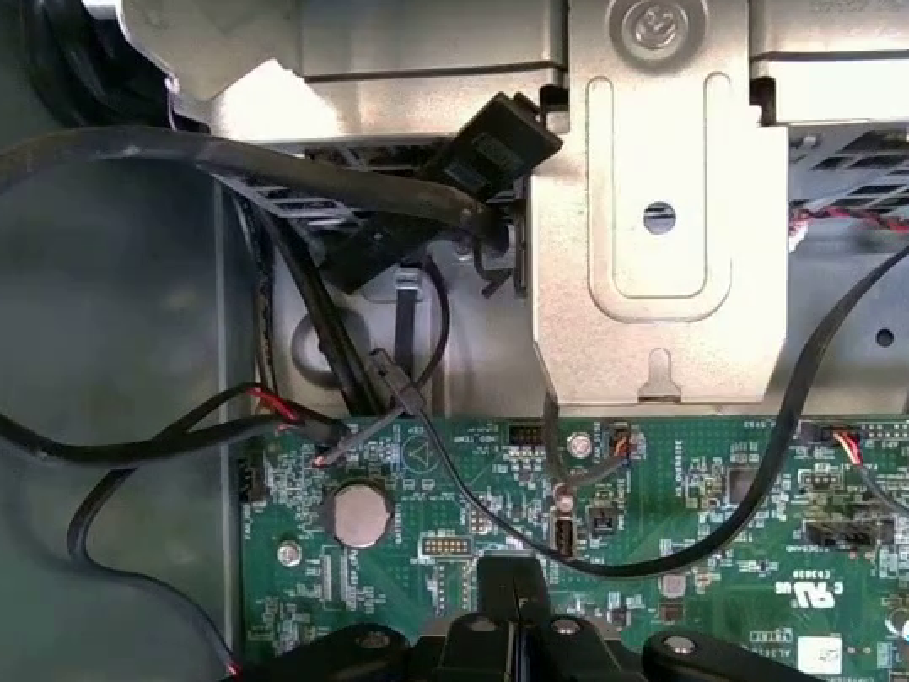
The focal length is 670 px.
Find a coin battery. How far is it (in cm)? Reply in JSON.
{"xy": [361, 512], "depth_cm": 21.1}
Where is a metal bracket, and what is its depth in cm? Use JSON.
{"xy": [653, 237], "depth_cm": 12.6}
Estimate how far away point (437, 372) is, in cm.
22.8
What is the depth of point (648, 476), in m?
0.209
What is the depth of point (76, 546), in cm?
13.2
